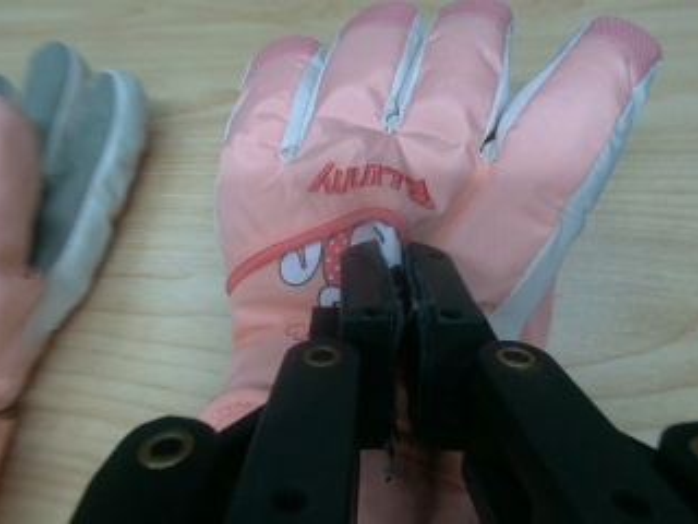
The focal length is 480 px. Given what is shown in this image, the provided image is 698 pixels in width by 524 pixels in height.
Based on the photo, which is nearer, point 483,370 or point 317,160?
point 483,370

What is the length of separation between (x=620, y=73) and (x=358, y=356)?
0.109 meters

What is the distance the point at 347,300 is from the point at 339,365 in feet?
0.055

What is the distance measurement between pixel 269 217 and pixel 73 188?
87 mm

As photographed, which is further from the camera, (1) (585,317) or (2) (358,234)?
(1) (585,317)

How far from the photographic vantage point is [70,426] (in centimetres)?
16.3

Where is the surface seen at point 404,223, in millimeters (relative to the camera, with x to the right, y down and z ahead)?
(15, -10, 129)

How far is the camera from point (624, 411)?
15.2 centimetres

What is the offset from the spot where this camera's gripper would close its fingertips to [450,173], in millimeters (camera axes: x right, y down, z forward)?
(20, -30, 15)

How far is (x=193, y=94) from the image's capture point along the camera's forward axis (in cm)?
22.7

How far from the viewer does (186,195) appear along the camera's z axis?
0.201m

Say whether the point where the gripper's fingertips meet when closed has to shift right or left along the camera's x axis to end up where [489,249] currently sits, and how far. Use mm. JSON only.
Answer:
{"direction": "right", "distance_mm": 30}

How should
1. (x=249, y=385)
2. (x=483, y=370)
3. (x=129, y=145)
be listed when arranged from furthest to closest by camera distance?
(x=129, y=145)
(x=249, y=385)
(x=483, y=370)

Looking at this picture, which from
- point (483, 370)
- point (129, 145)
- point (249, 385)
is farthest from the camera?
point (129, 145)

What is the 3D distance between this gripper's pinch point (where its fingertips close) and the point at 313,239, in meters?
0.030

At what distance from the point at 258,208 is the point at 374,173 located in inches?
1.52

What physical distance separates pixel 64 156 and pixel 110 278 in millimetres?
50

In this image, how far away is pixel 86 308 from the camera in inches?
7.17

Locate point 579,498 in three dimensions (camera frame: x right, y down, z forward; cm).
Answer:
(2.3, 2.3, 4.7)

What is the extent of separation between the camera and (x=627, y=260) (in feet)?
0.572

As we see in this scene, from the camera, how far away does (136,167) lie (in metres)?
0.210

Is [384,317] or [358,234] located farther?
[358,234]

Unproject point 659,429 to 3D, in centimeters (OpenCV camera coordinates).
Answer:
(9.7, 5.2, 14.9)

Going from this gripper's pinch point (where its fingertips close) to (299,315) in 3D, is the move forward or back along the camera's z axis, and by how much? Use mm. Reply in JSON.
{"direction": "forward", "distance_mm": 19}

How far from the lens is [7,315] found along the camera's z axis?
149mm

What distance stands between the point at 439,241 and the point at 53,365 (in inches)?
5.78

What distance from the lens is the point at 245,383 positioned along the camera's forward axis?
0.402ft
